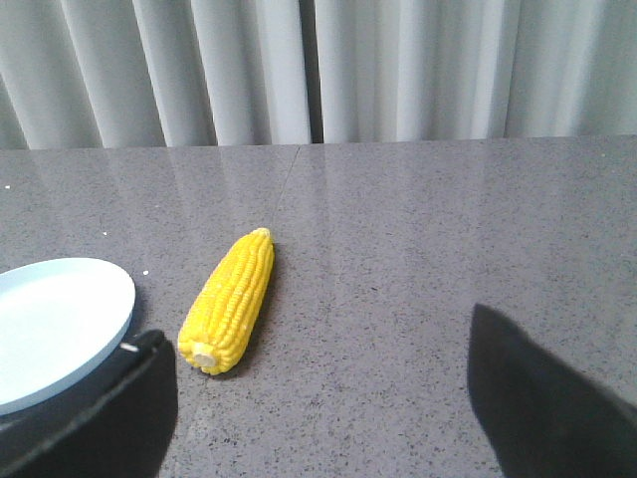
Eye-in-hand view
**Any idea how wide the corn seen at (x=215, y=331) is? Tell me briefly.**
Around 4.9 centimetres across.

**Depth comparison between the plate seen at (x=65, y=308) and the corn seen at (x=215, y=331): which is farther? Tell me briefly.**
Looks like the plate.

